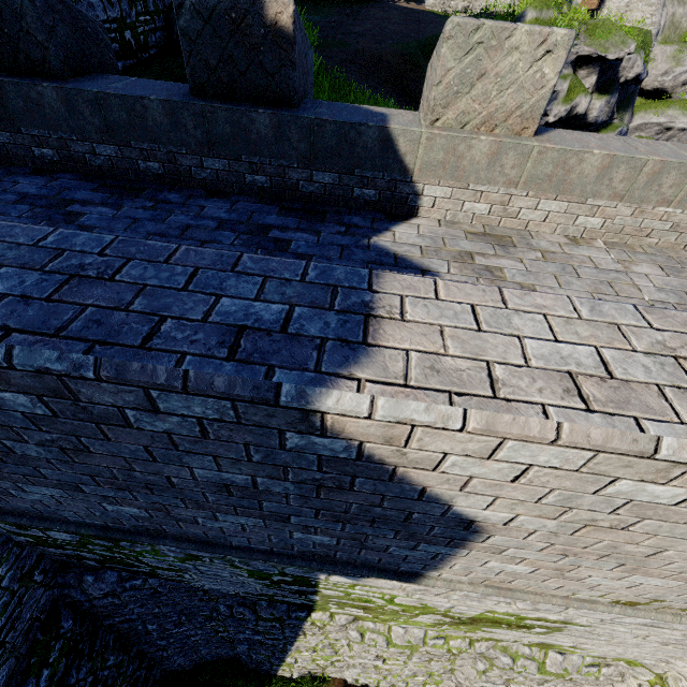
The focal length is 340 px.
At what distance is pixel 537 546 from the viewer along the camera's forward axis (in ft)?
7.38

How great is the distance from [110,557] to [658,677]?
13.6 metres

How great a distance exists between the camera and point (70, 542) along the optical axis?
20.7 feet

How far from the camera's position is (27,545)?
704cm

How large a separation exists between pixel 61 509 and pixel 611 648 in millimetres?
11453

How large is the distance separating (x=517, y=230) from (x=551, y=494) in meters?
4.09

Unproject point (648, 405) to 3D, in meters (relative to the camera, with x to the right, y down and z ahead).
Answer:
(1.29, 0.26, 1.45)

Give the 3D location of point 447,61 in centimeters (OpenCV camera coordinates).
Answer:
(116, -316, 385)

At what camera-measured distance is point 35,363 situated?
4.60ft

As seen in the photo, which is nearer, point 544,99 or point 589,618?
point 544,99

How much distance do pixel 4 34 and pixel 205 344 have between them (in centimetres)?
573

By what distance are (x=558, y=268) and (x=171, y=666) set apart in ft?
51.4

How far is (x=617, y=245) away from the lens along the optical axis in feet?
15.5

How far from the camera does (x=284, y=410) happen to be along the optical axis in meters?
1.43

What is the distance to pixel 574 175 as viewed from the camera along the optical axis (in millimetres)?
4258

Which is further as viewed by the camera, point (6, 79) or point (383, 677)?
point (383, 677)

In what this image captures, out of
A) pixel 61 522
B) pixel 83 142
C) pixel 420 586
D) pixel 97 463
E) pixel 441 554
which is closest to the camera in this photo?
pixel 97 463

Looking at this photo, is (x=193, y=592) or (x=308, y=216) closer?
(x=308, y=216)

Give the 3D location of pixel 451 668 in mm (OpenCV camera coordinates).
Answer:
(3354, 10096, 10680)

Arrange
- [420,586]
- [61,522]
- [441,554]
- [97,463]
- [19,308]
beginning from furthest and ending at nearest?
[420,586] > [61,522] > [441,554] > [97,463] > [19,308]

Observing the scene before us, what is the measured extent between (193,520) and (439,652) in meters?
10.5

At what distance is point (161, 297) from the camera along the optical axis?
168cm

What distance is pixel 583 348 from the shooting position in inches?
65.6
